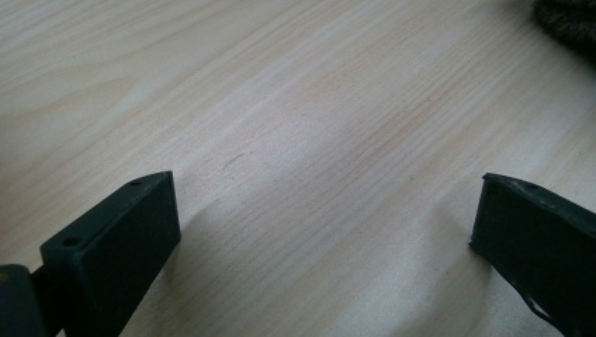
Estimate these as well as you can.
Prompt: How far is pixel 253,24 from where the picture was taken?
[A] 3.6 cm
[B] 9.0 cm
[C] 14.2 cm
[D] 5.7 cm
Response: [C]

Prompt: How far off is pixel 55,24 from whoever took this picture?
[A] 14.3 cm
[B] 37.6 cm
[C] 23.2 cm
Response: [A]

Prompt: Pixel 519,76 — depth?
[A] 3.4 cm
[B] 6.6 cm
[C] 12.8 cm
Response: [C]

